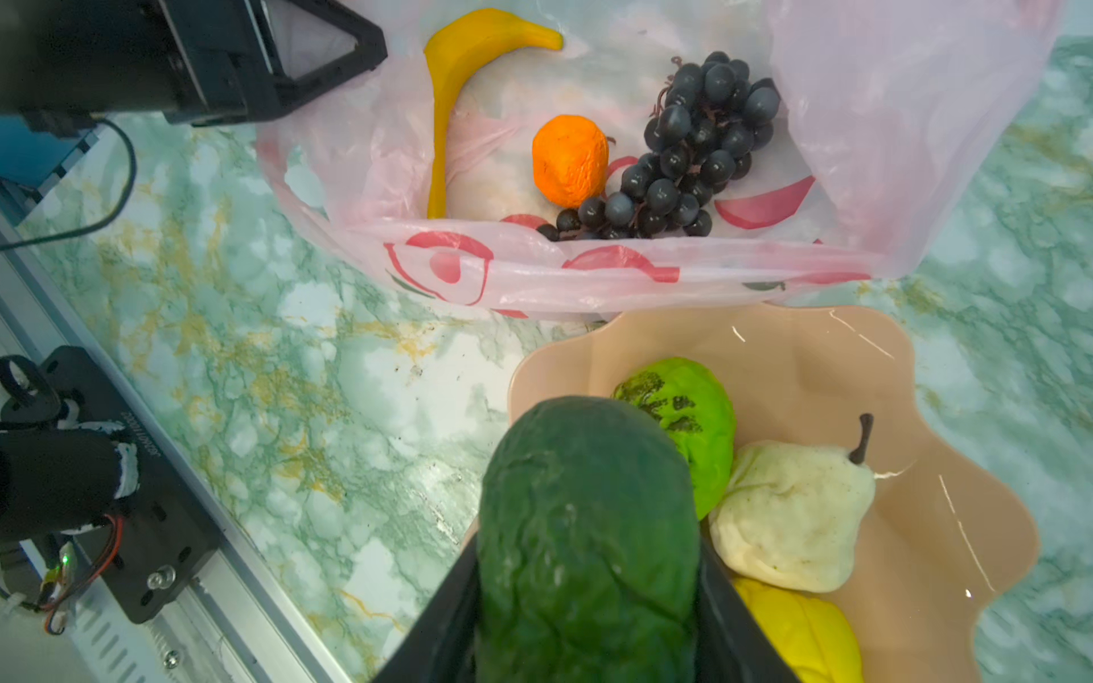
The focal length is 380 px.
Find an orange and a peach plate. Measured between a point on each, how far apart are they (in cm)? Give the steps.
Orange: at (571, 143), depth ≈ 22.9 cm
Peach plate: at (810, 368), depth ≈ 21.1 cm
Offset in the image plane ≈ 18.1 cm
Depth offset = 22.9 - 21.1 = 1.8 cm
Straight-line distance = √(offset in the image plane² + depth offset²) = √(18.1² + 1.8²) = 18.2 cm
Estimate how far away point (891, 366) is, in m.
0.19
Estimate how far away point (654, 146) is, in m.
0.24
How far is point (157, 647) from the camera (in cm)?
25.3
